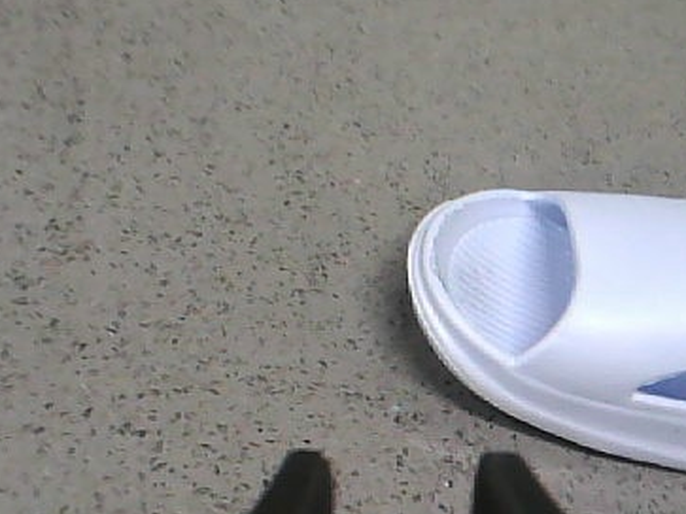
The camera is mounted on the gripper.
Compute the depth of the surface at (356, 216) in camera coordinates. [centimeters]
33.5 centimeters
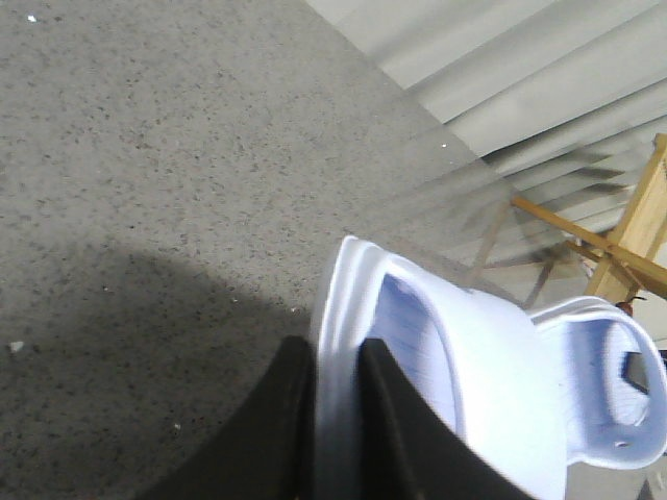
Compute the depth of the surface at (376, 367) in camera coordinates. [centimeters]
9.7 centimeters
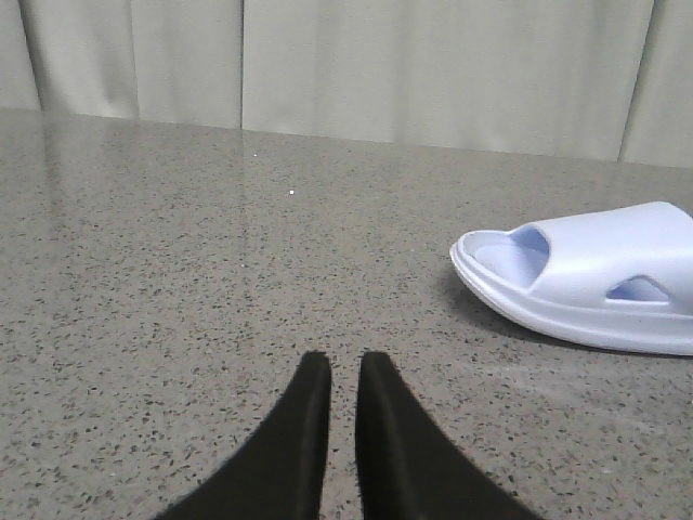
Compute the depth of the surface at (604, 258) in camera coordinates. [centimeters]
27.0 centimeters
